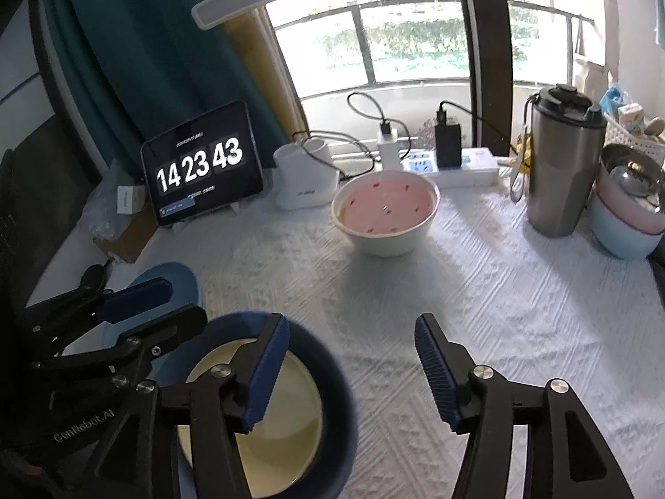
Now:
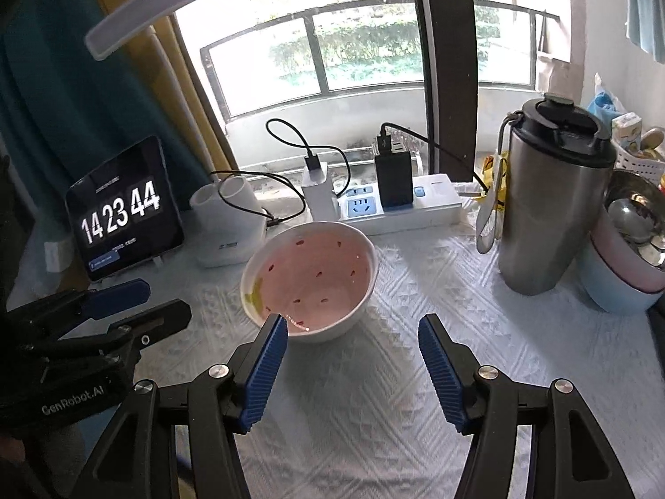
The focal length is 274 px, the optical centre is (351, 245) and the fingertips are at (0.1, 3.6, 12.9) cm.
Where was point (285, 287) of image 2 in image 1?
[362, 217]
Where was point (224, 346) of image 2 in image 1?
[304, 265]
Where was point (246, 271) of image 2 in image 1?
[333, 203]
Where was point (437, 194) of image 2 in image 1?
[480, 161]
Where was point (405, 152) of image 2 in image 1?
[456, 124]
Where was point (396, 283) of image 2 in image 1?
[448, 222]
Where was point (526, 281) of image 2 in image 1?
[548, 225]
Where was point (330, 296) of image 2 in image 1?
[398, 227]
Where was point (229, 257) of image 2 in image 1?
[307, 202]
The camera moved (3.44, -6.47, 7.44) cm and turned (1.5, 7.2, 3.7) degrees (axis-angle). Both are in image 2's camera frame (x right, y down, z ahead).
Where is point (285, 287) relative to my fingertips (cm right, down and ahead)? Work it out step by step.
In image 1: (362, 217)
Lens distortion: small
Without the rotation = (362, 217) rotated by (-1.5, -7.2, -3.7) degrees = (326, 225)
Shift in y = 225 - 287 = -62 px
Pixels from centre = 225 - 245 = -20 px
Depth = (focal length × move down - pixels from centre × move ahead) / shift = (274 × (-6.47) - (-20) × 7.44) / (-62) = (-1772.78 - (-148.8)) / (-62) = -1623.98 / (-62) = 26.2 cm
Right of the camera ≈ -6.5 cm
Down from the camera ≈ 4.1 cm
Offset = (right, down, depth) - fingertips = (-6.5, 4.1, 26.2) - (0.1, 3.6, 12.9) = (-6.6, 0.5, 13.3) cm
If I closed now, would that point be between the fingertips? no
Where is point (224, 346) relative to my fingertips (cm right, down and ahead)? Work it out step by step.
In image 1: (304, 265)
Lens distortion: too large to triangulate
Estimated depth ≈ 24.4 cm
Right of the camera ≈ -12.9 cm
Down from the camera ≈ 10.2 cm
Offset = (right, down, depth) - fingertips = (-12.9, 10.2, 24.4) - (0.1, 3.6, 12.9) = (-13.0, 6.6, 11.5) cm
If I closed now, would that point be between the fingertips? no
